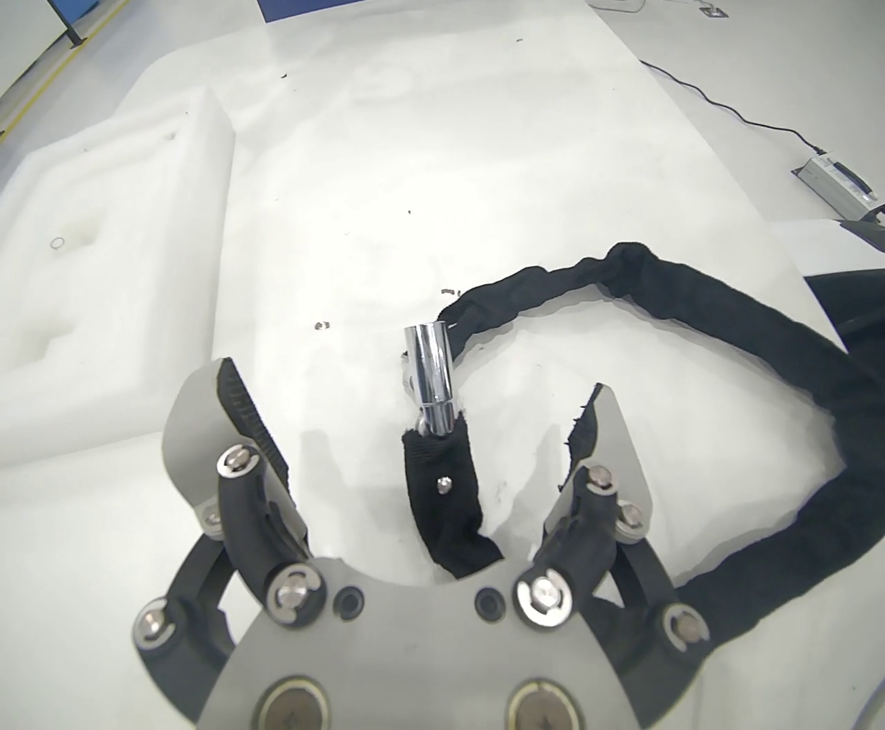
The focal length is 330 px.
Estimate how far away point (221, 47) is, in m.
0.417
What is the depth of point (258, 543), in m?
0.066
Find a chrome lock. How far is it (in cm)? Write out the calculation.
Location: (430, 377)
Opposite edges: (424, 323), (438, 436)
Apparent size = √((438 - 424)² + (436 - 323)²) = 114 px
Actual size ≈ 4.7 cm
Depth = focal length · actual size / apparent size = 330 · 4.7 / 114 = 13.6 cm
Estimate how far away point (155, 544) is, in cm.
15.3
